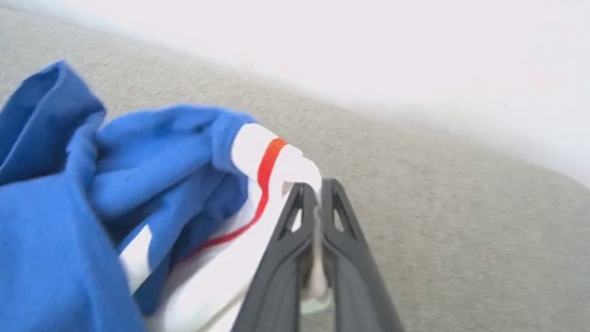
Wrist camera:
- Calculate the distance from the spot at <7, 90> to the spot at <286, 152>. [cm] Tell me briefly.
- ~28.5 centimetres
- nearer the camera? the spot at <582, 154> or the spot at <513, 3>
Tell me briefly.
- The spot at <513, 3>, it seems.
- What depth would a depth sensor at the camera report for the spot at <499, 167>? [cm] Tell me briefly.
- About 31.0 centimetres.
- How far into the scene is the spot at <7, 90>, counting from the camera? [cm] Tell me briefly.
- I'd estimate 27.8 centimetres.
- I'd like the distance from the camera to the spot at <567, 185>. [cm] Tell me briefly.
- Its depth is about 31.9 centimetres.
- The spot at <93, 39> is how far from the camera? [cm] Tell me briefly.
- Estimated at 34.1 centimetres.
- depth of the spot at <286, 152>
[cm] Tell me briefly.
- Maybe 12.0 centimetres.
